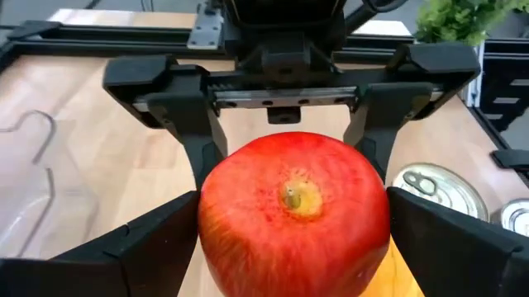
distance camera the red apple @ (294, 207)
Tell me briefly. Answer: About 3.5in.
